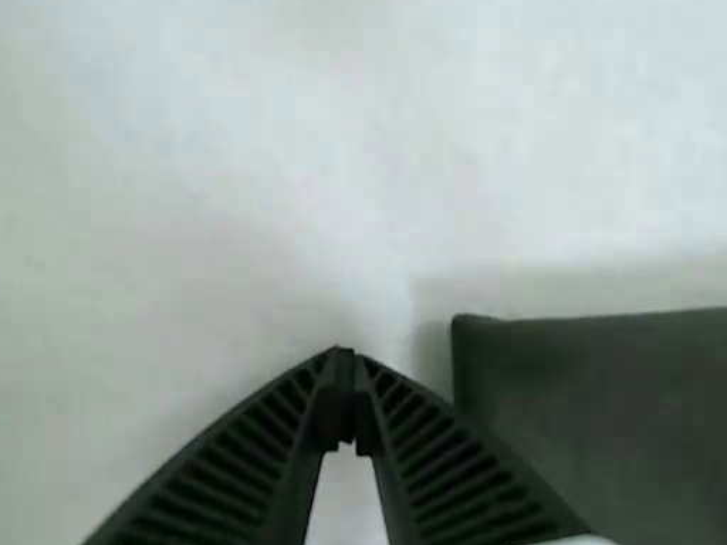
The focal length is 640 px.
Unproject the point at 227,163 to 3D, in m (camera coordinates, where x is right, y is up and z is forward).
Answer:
(-0.024, 0.020, 0.117)

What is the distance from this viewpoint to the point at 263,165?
117 millimetres

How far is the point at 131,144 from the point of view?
0.117 meters

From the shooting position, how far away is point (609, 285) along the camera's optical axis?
0.391 feet

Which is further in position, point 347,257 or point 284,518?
point 347,257

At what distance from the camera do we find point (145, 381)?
0.123 metres

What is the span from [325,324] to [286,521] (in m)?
0.038

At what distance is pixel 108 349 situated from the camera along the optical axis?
4.81 inches

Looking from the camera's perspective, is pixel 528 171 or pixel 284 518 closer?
pixel 284 518

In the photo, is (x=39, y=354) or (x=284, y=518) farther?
(x=39, y=354)

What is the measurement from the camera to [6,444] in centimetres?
12.5

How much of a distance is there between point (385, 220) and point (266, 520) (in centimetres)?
5.5

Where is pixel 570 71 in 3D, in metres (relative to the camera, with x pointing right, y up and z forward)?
(0.037, 0.036, 0.114)

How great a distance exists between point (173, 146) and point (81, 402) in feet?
0.169

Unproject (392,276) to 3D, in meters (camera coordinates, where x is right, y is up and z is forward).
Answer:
(0.005, -0.001, 0.120)

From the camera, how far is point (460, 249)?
11.9 centimetres

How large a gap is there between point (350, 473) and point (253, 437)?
0.097 feet

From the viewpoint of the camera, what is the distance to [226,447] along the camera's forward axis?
3.97 inches

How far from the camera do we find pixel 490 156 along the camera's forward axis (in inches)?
4.57

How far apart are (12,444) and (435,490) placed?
8.4 centimetres

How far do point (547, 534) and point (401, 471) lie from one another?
22mm
